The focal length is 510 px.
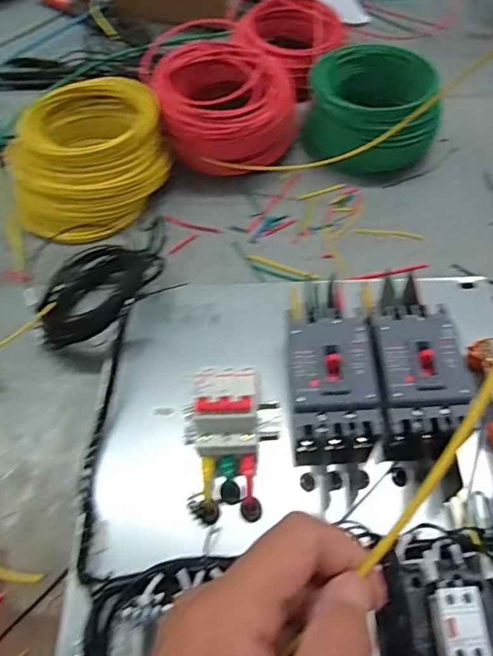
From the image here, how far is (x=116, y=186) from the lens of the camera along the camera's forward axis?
630 millimetres

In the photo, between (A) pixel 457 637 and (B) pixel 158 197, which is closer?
(A) pixel 457 637

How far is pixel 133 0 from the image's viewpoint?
888 millimetres

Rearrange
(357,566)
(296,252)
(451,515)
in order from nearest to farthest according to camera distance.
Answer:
1. (357,566)
2. (451,515)
3. (296,252)

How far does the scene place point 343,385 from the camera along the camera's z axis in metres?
0.435

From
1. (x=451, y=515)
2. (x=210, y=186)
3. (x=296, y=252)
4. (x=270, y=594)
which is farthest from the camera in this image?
(x=210, y=186)

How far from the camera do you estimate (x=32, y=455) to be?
505 mm

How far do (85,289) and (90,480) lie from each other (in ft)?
0.732

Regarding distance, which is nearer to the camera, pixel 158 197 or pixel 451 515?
pixel 451 515

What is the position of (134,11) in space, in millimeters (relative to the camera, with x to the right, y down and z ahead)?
(-191, -552, 899)

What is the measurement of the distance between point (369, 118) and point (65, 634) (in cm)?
61.4

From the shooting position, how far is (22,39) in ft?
2.924

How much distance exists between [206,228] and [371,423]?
1.124 feet

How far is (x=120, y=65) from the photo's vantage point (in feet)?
2.673

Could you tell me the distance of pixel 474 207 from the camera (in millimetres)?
653

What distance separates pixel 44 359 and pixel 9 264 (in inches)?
6.05

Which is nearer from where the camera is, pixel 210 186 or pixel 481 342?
pixel 481 342

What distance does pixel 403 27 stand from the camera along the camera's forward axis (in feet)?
2.992

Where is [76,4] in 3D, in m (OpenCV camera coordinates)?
(-0.296, -0.574, 0.927)

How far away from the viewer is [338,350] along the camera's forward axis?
17.69 inches

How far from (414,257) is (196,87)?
364 millimetres

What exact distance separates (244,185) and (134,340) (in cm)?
28.2

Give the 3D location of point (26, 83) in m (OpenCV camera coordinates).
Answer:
(-0.339, -0.384, 0.832)
